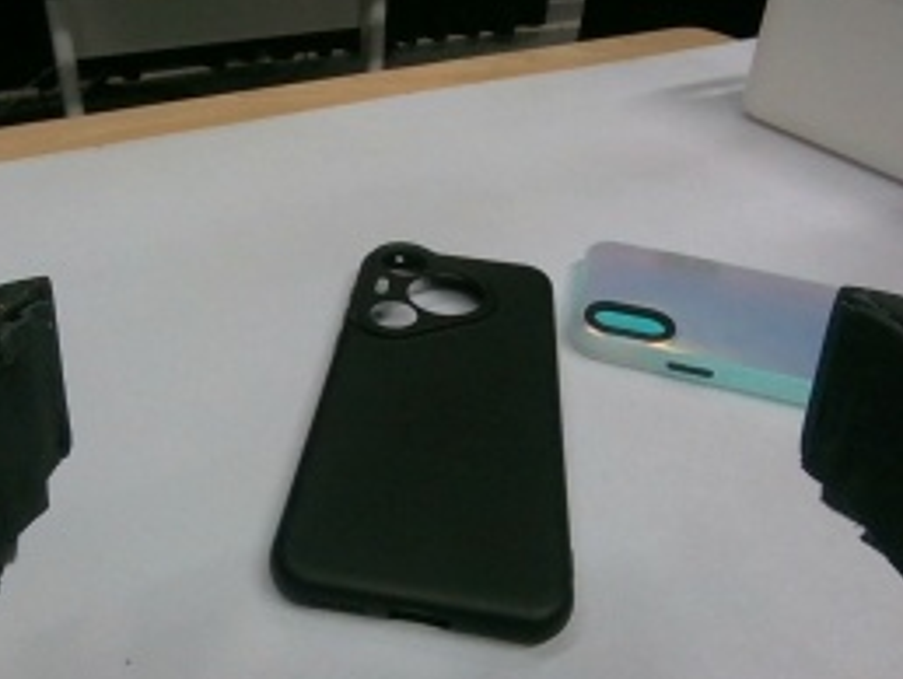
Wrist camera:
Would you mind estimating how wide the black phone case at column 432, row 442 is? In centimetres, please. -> 7.4
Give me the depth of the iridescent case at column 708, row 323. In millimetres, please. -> 289
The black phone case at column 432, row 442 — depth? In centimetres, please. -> 22.8
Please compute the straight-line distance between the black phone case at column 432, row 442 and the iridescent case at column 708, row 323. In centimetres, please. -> 13.0
